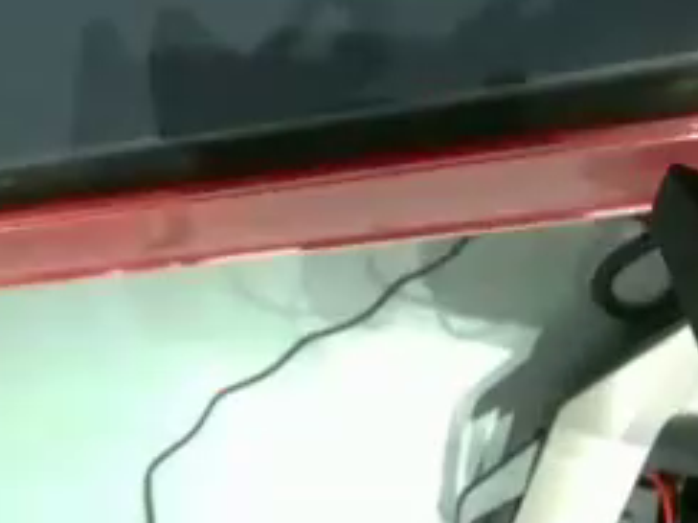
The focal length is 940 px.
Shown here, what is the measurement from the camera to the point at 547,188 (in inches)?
7.93

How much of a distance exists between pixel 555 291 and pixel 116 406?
1.750ft

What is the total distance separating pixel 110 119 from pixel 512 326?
93.4cm

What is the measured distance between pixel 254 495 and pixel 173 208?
1003mm

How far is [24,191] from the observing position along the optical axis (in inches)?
8.20

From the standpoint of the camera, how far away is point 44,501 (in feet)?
3.824

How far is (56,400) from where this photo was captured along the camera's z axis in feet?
3.706

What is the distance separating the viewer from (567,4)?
191mm

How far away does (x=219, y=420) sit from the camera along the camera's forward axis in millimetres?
1133

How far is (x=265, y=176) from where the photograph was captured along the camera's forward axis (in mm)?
205

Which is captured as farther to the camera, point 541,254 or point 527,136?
point 541,254

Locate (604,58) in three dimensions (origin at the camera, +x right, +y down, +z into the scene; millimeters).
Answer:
(50, -40, 193)

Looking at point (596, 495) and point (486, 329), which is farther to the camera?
point (486, 329)

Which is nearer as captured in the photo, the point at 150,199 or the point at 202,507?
the point at 150,199

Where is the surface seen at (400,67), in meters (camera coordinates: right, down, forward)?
(0.010, -0.040, 0.197)

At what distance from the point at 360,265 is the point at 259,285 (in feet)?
0.387

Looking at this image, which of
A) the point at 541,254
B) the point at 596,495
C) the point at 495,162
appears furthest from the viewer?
the point at 541,254

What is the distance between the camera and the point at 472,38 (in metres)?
0.194

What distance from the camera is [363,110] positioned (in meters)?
0.200

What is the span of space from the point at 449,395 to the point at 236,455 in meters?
0.265

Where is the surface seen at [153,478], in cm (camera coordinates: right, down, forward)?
(-24.3, 27.1, 115.4)

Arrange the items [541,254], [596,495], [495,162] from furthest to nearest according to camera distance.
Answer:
1. [541,254]
2. [596,495]
3. [495,162]

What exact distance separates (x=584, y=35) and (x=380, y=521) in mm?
1036
